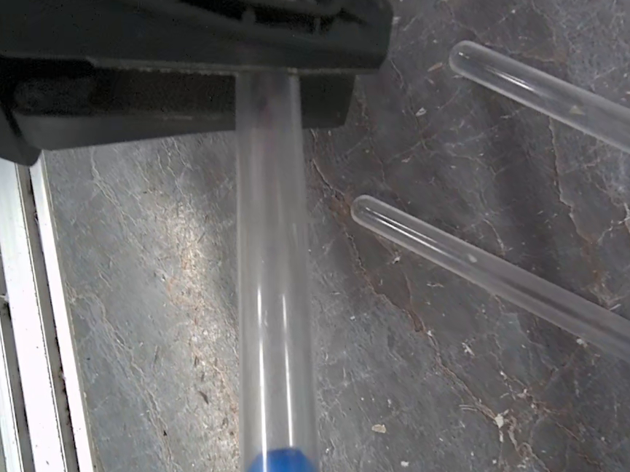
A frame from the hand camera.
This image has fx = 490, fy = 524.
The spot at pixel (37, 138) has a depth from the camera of 0.119 m.
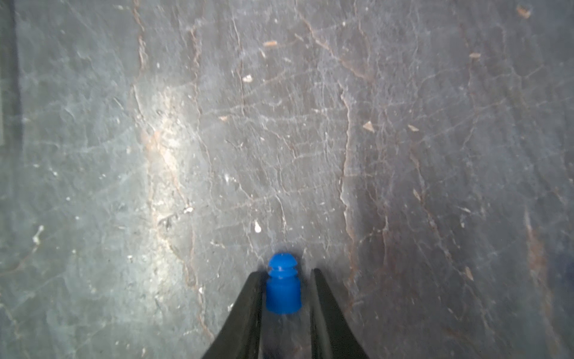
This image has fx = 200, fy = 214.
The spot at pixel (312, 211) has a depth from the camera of 0.104 m.
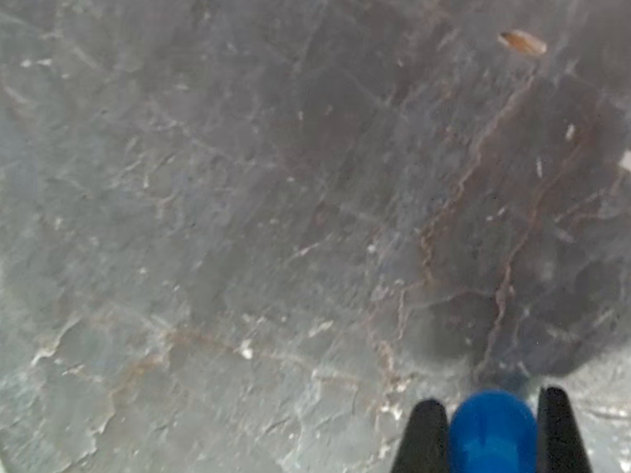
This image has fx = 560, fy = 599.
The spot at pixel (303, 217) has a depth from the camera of 0.111 m.
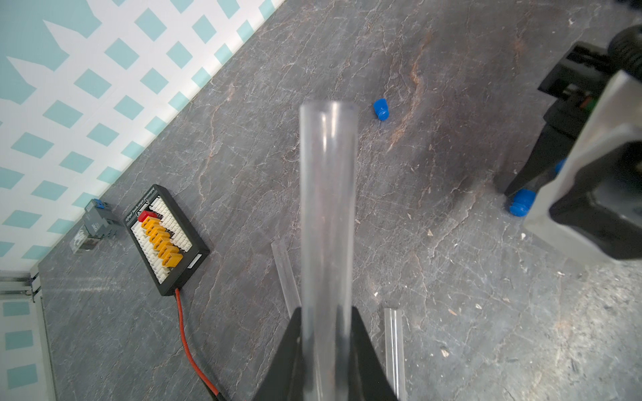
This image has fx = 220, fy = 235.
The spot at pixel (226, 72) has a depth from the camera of 0.395 m.
